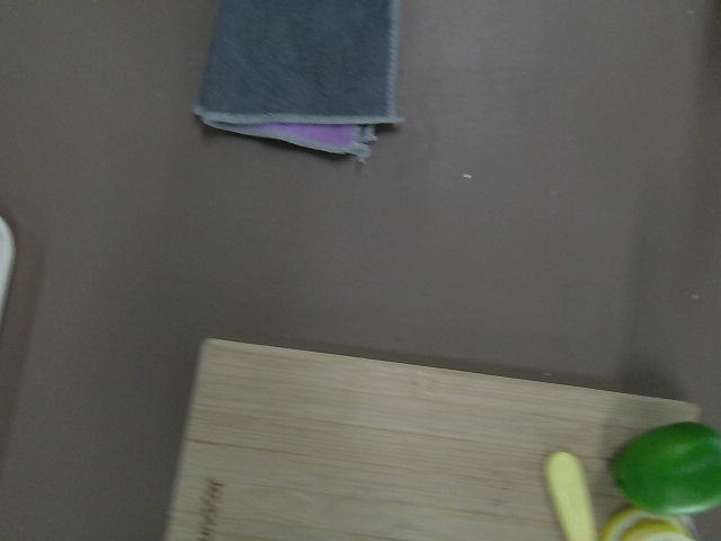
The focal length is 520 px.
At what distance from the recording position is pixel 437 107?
367 mm

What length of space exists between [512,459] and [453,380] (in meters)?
0.063

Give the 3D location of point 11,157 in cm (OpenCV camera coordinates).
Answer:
(-23.9, -7.6, 35.5)

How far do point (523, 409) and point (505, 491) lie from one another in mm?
54

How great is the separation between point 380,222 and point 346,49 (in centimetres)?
12.2

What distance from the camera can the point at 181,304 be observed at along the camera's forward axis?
0.352m

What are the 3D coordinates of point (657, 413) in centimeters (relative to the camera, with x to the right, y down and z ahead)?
(19.4, 9.5, 34.2)

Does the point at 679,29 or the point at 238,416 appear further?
the point at 679,29

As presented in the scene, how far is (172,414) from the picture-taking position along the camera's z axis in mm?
347

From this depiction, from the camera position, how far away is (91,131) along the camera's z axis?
0.358m

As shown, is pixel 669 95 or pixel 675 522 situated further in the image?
pixel 669 95

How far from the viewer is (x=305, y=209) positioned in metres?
0.359

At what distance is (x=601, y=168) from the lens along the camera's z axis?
0.367m

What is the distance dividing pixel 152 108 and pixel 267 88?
0.082 m

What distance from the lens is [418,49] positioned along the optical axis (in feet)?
1.210

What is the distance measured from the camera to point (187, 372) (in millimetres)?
349

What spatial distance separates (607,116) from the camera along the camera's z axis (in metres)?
0.370

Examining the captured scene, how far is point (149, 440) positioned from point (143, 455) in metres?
0.011

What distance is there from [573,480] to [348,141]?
0.265m

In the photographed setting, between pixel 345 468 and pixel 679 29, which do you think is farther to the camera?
pixel 679 29

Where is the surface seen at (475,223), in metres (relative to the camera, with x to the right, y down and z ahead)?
(0.079, -0.031, 0.362)
